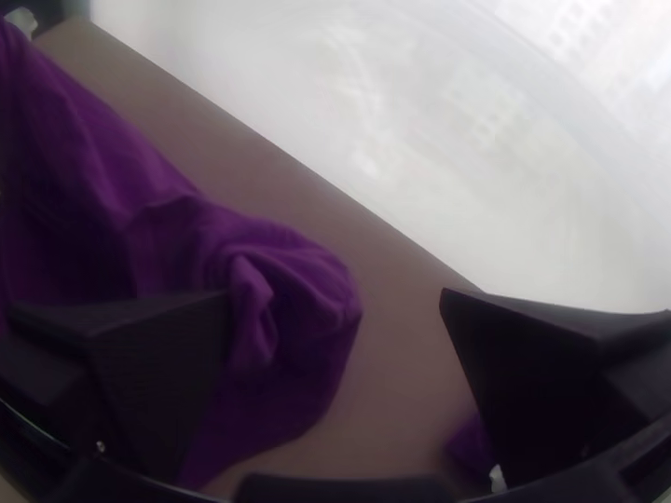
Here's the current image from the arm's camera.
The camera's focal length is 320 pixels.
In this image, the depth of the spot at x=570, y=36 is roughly 10 inches.
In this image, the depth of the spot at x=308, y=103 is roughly 16 inches.
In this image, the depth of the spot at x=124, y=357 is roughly 2 inches.
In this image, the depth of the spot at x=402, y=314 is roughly 12 inches.
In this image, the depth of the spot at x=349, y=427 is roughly 10 inches.
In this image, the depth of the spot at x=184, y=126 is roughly 13 inches.
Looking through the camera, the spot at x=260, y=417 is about 8 inches away.
